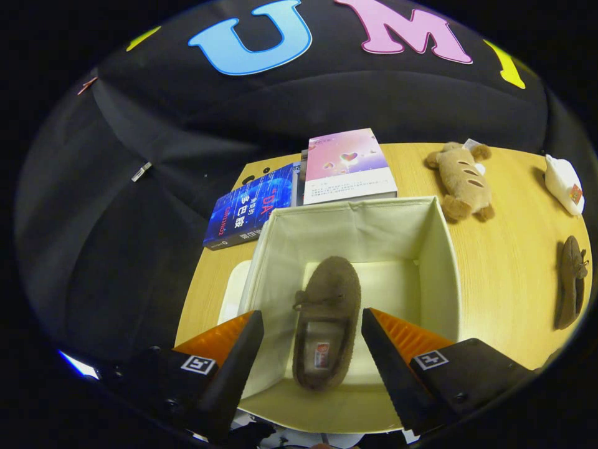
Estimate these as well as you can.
**Which of these two is further from the camera: the surface at x=166, y=157, the box seen at x=439, y=262?**
the surface at x=166, y=157

**Compute the depth of the surface at x=425, y=242 in camera coordinates.**
about 24.1 centimeters

**Please report the distance between the lens and the surface at x=415, y=237.**
about 24.6 centimeters

**How far away from the viewer does the surface at x=337, y=237 sit?**
about 27.7 centimeters

**depth of the surface at x=441, y=298**
about 16.1 centimeters

**Let me know the depth of the surface at x=165, y=169.**
about 70.4 centimeters

